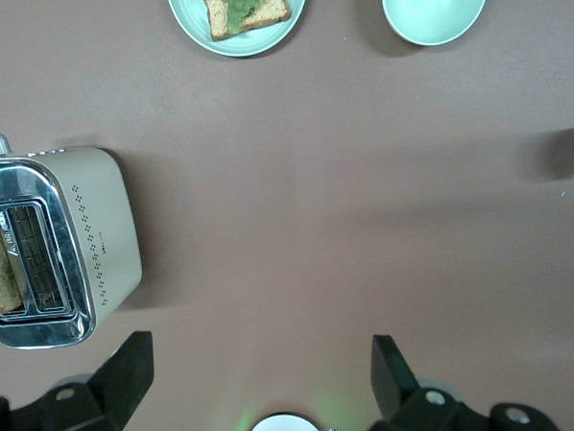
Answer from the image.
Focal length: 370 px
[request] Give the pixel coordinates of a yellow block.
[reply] no yellow block in view
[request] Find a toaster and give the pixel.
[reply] [104, 234]
